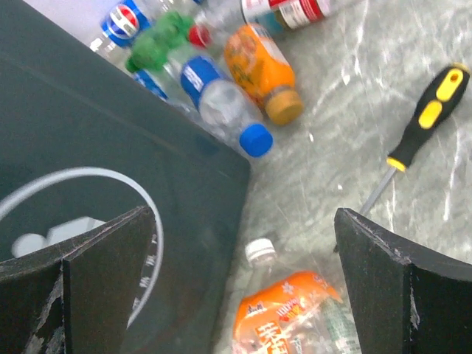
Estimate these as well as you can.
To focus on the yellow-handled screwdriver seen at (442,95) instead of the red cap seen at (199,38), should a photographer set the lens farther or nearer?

nearer

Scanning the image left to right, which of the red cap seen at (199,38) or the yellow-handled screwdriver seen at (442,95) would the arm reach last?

the yellow-handled screwdriver

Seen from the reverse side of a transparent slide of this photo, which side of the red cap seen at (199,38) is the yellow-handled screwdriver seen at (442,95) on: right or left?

left

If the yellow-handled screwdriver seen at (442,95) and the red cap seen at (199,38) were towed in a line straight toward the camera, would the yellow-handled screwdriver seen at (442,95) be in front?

yes

